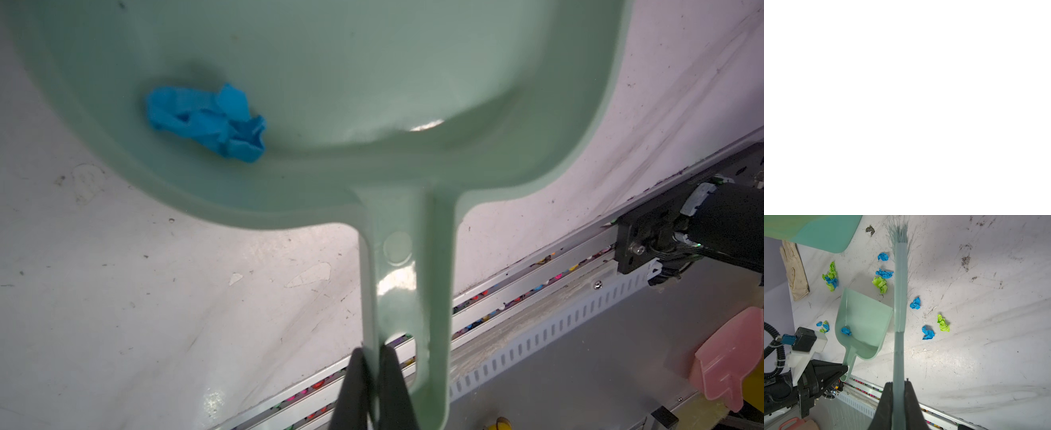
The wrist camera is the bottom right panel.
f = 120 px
does the paper scraps at (846, 331) sit further than 22 cm away from the lens
A) Yes
B) No
Answer: A)
does the beige glove at (795, 270) sit further than 100 cm away from the lens
A) Yes
B) No
Answer: B)
does the grey-green brush at (899, 289) sit further than 20 cm away from the lens
A) Yes
B) No
Answer: B)
does the table at (988, 326) sit further than 30 cm away from the lens
A) No
B) Yes
Answer: A)
does the spot at pixel (823, 323) sit further than 23 cm away from the lens
A) No
B) Yes
Answer: B)
